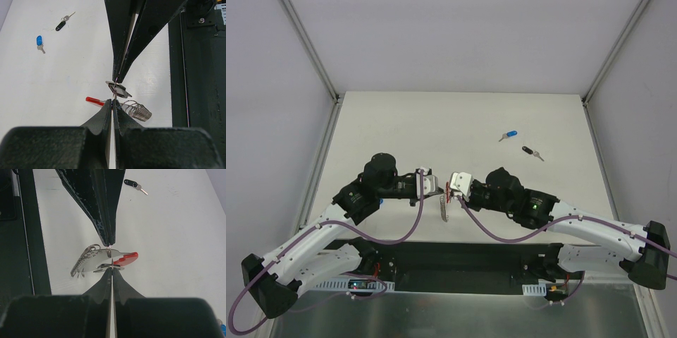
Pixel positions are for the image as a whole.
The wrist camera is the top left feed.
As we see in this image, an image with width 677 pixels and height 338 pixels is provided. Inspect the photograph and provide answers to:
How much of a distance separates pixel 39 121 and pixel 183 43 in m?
0.47

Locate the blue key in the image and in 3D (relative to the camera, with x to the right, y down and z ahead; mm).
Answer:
(39, 41), at (-277, -170, 514)

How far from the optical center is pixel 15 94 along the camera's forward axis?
471mm

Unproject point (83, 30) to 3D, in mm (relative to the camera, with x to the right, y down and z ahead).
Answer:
(-106, -195, 481)

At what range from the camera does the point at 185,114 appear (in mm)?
319

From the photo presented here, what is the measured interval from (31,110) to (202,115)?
0.47 metres

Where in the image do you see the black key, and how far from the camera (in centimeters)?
(62,24), 51.3 centimeters

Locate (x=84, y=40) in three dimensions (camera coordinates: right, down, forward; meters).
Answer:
(-0.097, -0.155, 0.465)

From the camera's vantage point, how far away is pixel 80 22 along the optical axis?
49.7cm

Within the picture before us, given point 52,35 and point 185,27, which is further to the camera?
point 52,35

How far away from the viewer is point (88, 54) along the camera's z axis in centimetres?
44.3

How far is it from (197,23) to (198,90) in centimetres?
18.9

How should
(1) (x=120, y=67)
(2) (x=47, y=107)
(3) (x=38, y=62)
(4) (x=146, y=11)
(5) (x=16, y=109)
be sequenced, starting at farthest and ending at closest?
(3) (x=38, y=62) → (5) (x=16, y=109) → (2) (x=47, y=107) → (1) (x=120, y=67) → (4) (x=146, y=11)

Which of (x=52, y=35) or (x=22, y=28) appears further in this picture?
(x=22, y=28)

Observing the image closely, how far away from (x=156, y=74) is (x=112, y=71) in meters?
0.12

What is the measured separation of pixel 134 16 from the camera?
4.20 inches

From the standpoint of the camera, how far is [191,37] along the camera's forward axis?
1.212ft

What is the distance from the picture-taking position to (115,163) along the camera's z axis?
7.4 cm

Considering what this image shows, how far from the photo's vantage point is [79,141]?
3.2 centimetres
